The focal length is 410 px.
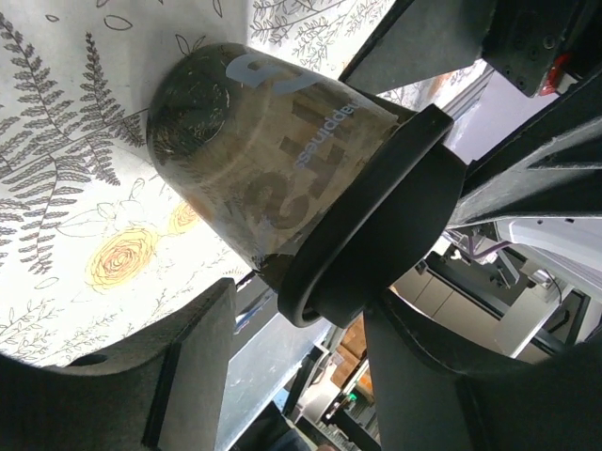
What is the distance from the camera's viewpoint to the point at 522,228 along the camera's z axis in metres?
0.443

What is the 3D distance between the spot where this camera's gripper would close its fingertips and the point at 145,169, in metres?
0.084

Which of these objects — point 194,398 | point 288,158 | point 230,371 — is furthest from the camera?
point 230,371

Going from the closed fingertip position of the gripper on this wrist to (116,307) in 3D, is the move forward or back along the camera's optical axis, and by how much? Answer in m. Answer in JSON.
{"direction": "forward", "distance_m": 0.065}

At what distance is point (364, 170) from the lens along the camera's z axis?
0.337 ft

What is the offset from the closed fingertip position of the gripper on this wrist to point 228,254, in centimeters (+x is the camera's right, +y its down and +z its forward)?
(-5.0, 0.0, 13.5)

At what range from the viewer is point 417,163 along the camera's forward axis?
10.4 centimetres

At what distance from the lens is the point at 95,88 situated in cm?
13.4

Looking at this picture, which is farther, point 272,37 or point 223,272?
point 223,272

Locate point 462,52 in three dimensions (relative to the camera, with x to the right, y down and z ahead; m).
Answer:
(0.077, -0.083, 0.192)

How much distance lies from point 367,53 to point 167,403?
0.513 ft

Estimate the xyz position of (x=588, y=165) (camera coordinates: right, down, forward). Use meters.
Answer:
(0.090, -0.019, 0.125)

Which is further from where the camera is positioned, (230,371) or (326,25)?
(230,371)

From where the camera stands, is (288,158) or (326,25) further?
(326,25)

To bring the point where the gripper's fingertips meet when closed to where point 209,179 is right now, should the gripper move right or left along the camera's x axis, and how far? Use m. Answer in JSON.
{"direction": "left", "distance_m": 0.029}

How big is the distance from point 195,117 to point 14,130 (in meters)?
0.053

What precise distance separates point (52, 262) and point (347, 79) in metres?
0.146

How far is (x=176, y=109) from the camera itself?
0.472ft

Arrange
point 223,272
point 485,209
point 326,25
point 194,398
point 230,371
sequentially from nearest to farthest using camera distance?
1. point 194,398
2. point 485,209
3. point 326,25
4. point 223,272
5. point 230,371

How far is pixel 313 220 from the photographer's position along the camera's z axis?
11.0 centimetres

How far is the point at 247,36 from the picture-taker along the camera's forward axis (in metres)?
0.178

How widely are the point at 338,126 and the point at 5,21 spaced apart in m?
0.091

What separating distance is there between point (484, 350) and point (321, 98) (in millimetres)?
83

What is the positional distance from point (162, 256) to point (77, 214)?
0.223 ft

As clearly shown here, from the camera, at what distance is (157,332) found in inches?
3.59

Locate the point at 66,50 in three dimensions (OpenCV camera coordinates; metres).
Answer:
(-0.070, -0.052, 0.120)

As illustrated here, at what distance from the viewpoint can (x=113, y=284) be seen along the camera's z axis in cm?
20.0
